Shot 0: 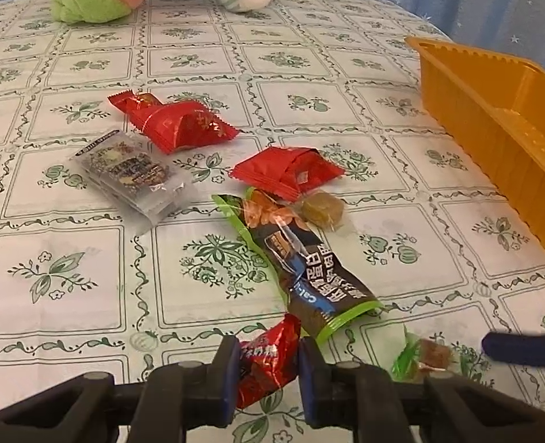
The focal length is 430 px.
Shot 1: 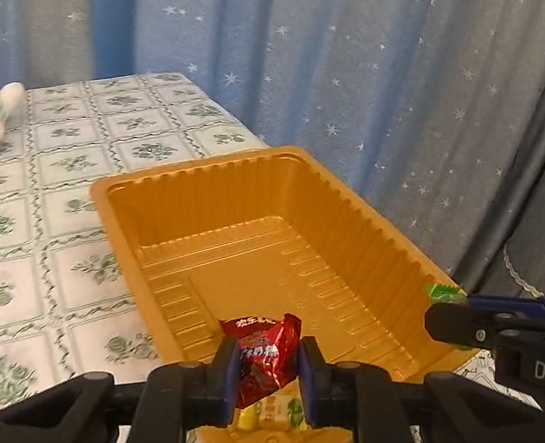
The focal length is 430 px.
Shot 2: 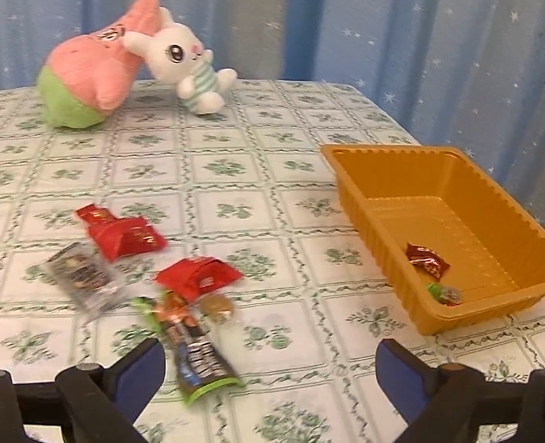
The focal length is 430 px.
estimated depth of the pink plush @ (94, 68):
538 millimeters
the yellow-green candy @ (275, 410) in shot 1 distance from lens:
248 millimeters
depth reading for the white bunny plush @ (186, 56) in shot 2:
607 millimeters
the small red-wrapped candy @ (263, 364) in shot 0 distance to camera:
133 millimeters
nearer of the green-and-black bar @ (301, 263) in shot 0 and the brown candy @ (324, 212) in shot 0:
The green-and-black bar
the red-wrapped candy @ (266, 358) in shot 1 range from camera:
135 millimeters
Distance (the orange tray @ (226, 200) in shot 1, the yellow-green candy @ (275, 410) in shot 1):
209 millimeters
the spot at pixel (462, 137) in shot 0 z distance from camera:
356 millimeters
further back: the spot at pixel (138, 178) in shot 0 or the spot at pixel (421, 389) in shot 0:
The spot at pixel (138, 178) in shot 0
